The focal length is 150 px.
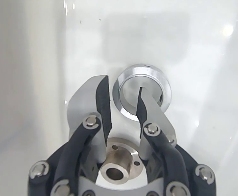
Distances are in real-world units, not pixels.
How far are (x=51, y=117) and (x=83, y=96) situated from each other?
0.091m

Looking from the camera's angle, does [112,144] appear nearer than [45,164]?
No

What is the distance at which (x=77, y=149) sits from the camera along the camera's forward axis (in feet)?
0.255

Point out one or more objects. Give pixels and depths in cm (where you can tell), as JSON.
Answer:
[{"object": "clear tray", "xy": [209, 1]}, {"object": "flanged bushing", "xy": [114, 171], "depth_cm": 15.8}]

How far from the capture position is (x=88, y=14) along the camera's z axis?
12.3cm

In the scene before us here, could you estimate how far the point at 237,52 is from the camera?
113 millimetres

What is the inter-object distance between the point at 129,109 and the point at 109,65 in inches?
1.71

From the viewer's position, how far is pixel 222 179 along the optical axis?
0.531 feet

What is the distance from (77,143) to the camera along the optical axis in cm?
8.0

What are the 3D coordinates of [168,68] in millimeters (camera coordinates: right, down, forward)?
(42, -25, 128)

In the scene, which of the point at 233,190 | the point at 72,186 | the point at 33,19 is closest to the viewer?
the point at 72,186

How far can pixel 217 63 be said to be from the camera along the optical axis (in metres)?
0.119

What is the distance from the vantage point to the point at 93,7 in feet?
0.394

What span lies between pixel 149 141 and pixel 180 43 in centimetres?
8.3

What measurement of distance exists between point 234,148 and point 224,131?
0.023 m

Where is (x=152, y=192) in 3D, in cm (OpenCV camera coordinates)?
(1.4, 3.9, 6.3)

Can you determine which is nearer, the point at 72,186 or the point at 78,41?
the point at 72,186

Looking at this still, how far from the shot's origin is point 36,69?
0.152 metres
